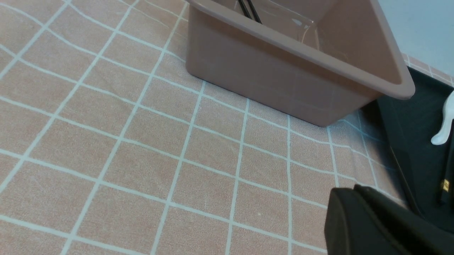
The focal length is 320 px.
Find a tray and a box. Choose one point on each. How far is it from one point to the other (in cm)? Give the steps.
Tray: at (415, 142), depth ≈ 39.1 cm
Box: at (270, 81), depth ≈ 29.3 cm
Difference across the image ≈ 19.7 cm
Depth difference = 39.1 − 29.3 = 9.8 cm
Total distance = √(difference across the image² + depth difference²) = √(19.7² + 9.8²) = 22.0 cm
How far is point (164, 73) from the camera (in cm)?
29.8
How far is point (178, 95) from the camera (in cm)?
28.7
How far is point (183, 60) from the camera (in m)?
0.321
